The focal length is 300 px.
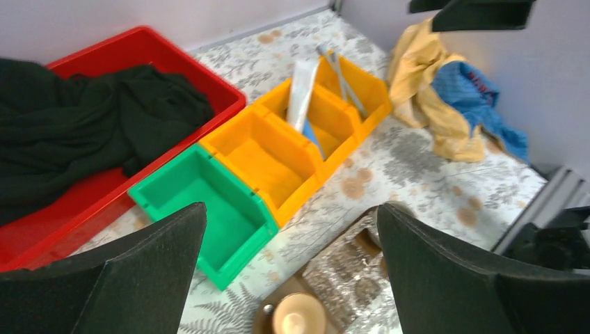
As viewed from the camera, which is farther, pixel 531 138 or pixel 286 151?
pixel 531 138

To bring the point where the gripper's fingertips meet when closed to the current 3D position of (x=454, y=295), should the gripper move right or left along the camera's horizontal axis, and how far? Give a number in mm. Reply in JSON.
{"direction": "right", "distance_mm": 44}

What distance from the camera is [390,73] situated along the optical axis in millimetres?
698

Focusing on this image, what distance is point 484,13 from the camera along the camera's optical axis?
275 millimetres

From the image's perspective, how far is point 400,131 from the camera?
64.4 centimetres

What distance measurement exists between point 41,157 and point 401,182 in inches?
23.31

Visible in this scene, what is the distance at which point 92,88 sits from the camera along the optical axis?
480mm

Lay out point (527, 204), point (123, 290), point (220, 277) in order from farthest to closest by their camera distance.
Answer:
1. point (527, 204)
2. point (220, 277)
3. point (123, 290)

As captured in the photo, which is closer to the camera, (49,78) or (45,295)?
(45,295)

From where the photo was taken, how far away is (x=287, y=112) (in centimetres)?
61.1

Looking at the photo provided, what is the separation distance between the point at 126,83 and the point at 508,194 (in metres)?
0.745

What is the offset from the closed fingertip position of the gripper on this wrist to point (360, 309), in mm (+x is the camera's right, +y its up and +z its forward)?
(76, -140, 191)

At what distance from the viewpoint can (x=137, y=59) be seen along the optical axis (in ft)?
1.969

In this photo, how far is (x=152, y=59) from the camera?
614mm

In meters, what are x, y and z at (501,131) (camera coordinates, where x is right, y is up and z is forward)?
(0.468, 0.088, 0.677)

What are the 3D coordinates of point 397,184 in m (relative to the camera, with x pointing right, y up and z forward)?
(0.193, -0.026, 0.571)

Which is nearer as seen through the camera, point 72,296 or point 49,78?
point 72,296

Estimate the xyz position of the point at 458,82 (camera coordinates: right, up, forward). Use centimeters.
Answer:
(33.7, 18.2, 61.5)

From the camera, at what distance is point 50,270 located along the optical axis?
0.220ft

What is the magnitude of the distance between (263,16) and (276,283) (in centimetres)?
66.0

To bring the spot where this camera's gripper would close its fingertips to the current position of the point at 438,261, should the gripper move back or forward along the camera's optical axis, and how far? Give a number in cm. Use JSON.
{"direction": "back", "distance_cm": 6.2}

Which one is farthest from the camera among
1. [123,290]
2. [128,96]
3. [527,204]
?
[527,204]

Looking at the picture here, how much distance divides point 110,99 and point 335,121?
383mm

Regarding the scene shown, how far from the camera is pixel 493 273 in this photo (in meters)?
0.065

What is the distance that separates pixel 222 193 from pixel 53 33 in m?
0.402

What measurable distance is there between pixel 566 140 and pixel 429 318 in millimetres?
777

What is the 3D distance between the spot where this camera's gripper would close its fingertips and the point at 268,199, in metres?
0.287
